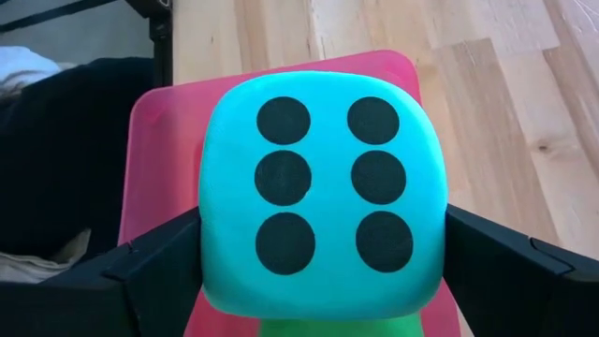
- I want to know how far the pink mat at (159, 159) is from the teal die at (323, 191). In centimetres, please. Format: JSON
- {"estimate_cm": 17.1}
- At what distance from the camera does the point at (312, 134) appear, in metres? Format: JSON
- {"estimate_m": 0.090}
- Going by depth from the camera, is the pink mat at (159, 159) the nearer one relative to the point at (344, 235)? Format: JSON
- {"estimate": false}
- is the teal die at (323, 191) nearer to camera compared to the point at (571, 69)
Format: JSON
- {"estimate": true}
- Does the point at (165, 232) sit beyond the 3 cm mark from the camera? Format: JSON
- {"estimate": true}
